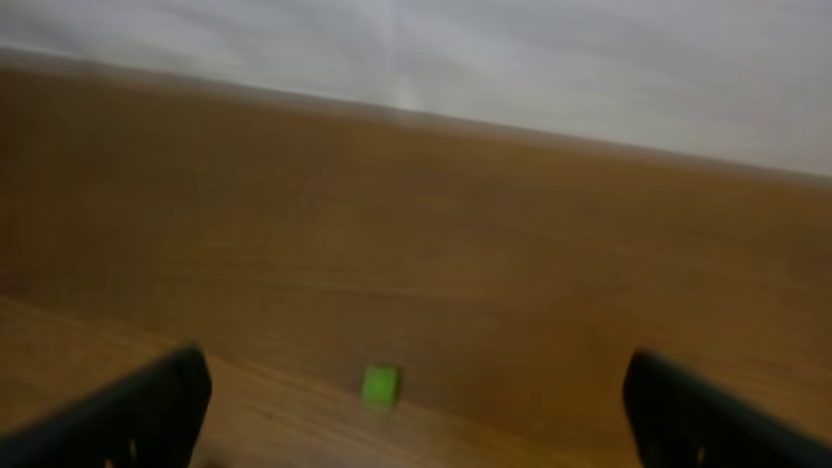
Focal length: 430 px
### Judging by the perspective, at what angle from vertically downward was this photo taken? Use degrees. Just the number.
33

